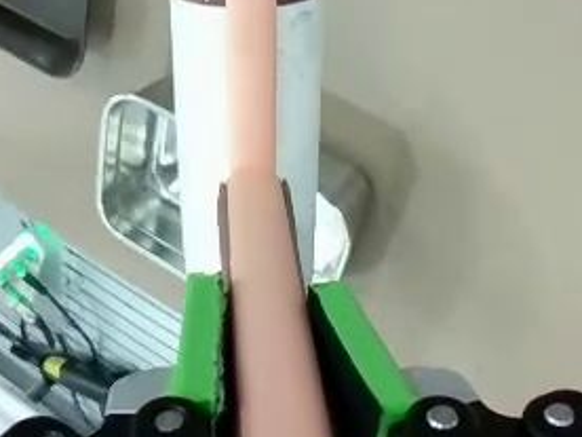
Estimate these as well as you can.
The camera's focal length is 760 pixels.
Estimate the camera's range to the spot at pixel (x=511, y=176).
43 cm

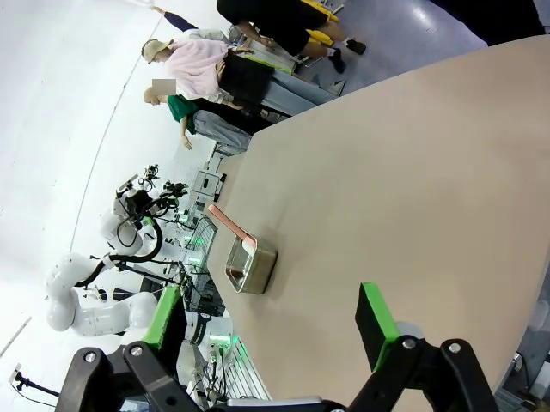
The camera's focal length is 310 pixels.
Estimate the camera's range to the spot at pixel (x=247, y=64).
205 cm

